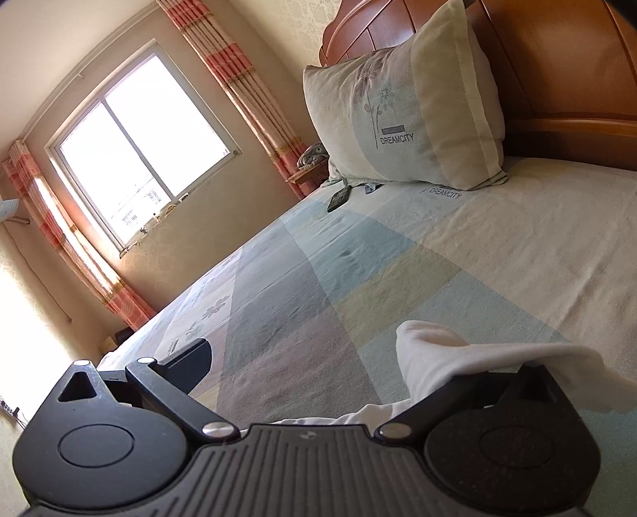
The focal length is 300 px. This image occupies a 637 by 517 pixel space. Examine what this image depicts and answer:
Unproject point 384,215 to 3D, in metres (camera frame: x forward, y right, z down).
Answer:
(0.645, 0.145, -0.095)

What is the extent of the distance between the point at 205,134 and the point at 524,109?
2.340 metres

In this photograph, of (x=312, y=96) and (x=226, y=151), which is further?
(x=226, y=151)

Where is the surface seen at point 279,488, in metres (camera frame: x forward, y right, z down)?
(0.039, -0.006, 0.038)

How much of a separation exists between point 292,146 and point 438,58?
1.860m

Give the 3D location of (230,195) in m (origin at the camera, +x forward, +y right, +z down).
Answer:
(2.286, -0.693, -0.509)

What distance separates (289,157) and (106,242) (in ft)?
5.711

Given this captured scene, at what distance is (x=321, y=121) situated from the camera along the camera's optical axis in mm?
811

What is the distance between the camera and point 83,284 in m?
2.124

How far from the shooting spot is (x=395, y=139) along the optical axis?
1.870ft

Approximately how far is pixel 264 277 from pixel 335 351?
45.9cm

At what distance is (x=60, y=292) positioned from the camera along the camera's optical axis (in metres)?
1.951

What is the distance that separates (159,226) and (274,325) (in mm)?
2140

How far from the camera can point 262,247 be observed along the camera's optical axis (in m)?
1.126

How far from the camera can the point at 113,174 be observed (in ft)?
6.947

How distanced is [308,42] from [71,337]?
2829 mm

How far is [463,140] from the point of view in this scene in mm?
457

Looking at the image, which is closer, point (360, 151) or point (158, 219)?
point (360, 151)

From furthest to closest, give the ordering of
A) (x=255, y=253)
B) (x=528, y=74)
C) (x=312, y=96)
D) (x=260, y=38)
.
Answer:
1. (x=260, y=38)
2. (x=255, y=253)
3. (x=312, y=96)
4. (x=528, y=74)

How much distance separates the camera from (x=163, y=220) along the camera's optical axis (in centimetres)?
223.1

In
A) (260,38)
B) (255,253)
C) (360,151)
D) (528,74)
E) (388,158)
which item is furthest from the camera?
(260,38)

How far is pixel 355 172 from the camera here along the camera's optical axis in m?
0.868
